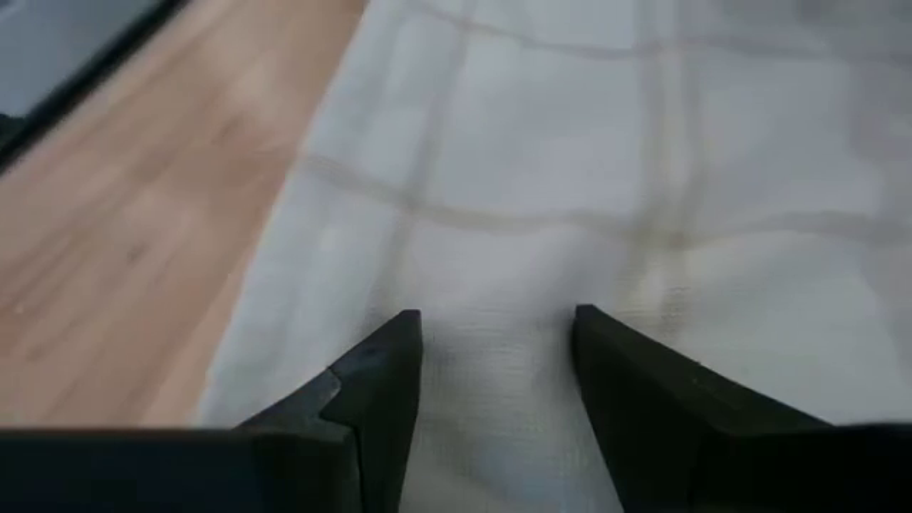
Operator: What's the left-right separation from the fingertips to the cloth seen at 631,156? In millimetres, please. Tell me briefly.
Robot: 40 mm right, approximately.
Operator: Forward distance along the approach axis, fingertips to the cloth seen at 631,156? In millimetres, please. Answer in a sentence.
Robot: I'd say 38 mm.
Operator: wrist camera vertical offset from the gripper's centerline to the cloth seen at 631,156
In millimetres, please. Tell me briefly.
Robot: Target offset 37 mm up.
